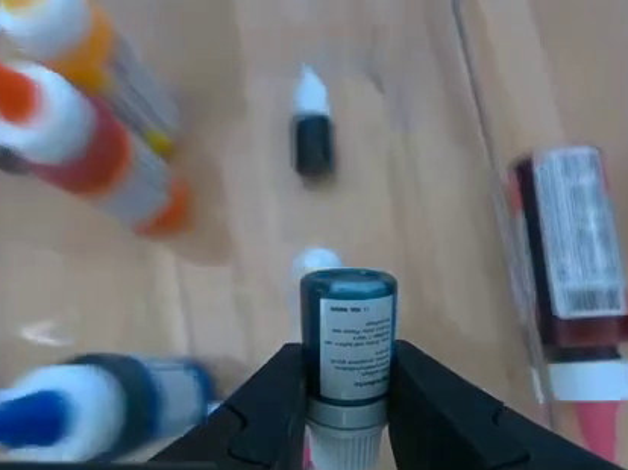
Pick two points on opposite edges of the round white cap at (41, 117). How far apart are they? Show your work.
Real size ≈ 2.8 cm
Edge pixels: (19, 154), (65, 79)
Apparent size = sqrt((65 - 19)^2 + (154 - 79)^2) = 88 px
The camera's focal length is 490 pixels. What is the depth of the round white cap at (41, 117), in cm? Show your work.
Distance = focal length * real size / apparent size = 490 * 2.8 / 88 = 15.6 cm
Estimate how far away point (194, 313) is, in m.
0.236
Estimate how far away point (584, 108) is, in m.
0.225
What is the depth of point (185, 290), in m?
0.239
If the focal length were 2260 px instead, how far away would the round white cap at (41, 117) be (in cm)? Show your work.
Distance = focal length * real size / apparent size = 2260 * 2.8 / 88 = 71.9 cm
